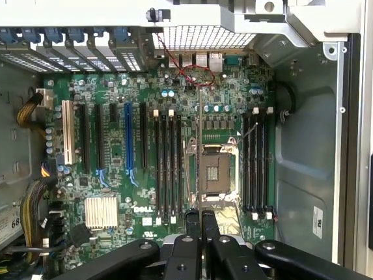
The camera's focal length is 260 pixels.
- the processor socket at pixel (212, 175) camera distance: 14.4 inches.
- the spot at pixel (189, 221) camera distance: 5.4 inches.
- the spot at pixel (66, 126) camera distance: 13.3 inches.
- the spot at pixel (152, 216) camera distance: 14.4 inches.
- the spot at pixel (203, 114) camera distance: 14.3 inches.
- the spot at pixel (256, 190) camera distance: 14.6 inches.
